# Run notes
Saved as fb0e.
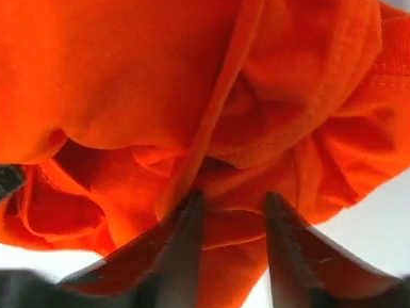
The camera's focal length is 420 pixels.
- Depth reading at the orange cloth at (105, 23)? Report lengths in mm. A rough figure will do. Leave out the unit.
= 103
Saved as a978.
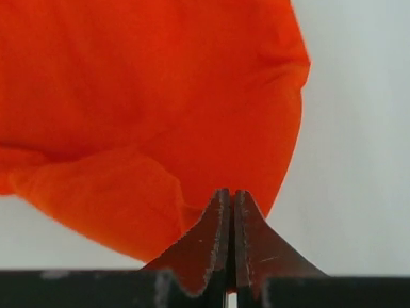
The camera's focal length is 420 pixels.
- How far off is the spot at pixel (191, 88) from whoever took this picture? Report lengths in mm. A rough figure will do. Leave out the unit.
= 315
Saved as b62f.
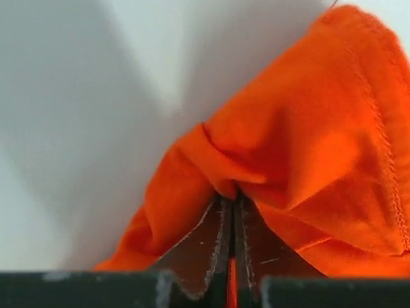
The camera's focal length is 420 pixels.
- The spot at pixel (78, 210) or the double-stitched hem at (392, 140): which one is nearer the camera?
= double-stitched hem at (392, 140)
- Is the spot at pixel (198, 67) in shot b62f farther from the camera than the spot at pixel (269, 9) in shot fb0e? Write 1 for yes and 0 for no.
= 1
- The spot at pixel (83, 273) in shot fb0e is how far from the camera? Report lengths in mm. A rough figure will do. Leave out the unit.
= 79
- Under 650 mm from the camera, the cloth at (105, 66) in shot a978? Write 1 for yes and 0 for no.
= 1
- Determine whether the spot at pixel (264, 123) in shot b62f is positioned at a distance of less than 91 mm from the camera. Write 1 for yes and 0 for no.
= 0
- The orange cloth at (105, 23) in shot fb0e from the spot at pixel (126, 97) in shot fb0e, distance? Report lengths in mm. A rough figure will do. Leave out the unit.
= 19
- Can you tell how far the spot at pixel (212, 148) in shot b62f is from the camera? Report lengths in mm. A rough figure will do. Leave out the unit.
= 127
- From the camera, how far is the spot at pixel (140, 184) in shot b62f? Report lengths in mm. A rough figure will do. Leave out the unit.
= 151
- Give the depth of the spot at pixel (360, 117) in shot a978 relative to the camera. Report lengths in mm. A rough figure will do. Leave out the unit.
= 324
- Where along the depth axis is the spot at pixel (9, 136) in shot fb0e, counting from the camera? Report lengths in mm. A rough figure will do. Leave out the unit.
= 118
